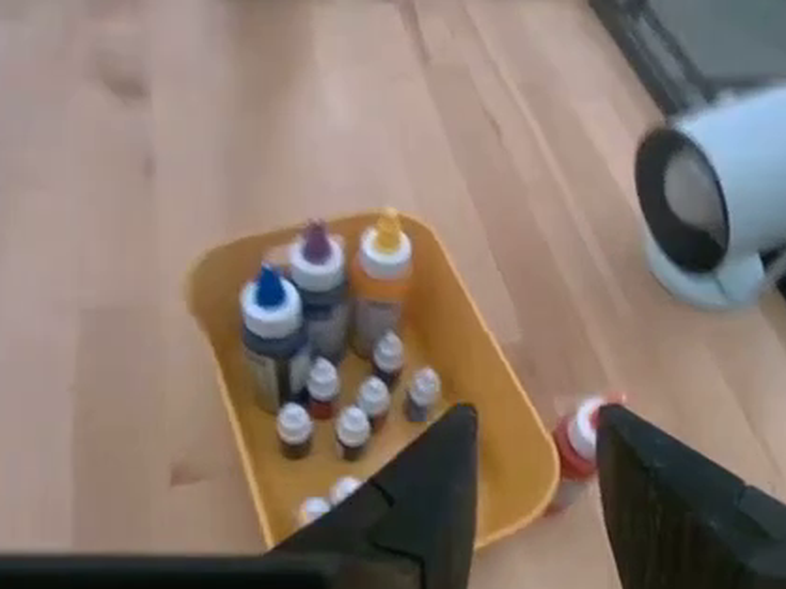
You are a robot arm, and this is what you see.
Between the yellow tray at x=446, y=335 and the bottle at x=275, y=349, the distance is 10.5cm.
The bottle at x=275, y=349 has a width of 3.1cm.
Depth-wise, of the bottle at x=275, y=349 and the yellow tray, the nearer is the bottle.
